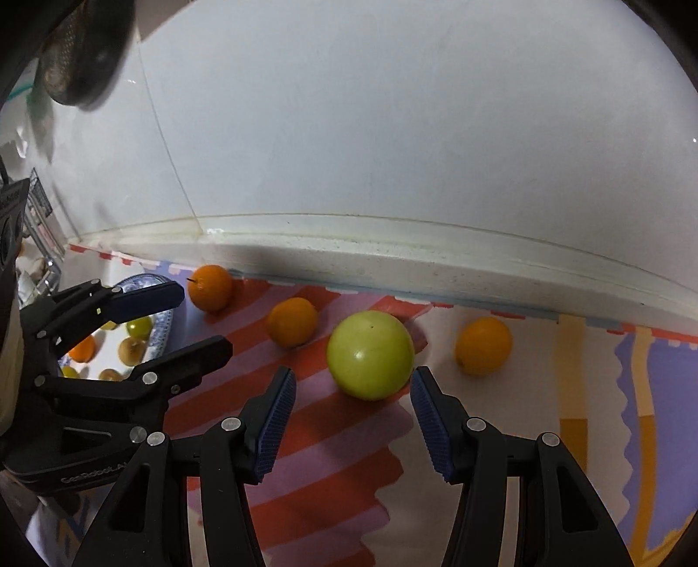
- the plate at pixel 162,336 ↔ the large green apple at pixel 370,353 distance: 18cm
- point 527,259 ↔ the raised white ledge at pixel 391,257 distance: 9cm
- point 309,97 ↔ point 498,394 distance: 21cm
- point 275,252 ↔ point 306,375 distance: 10cm
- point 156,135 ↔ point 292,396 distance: 23cm
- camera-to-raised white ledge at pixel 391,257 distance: 17cm
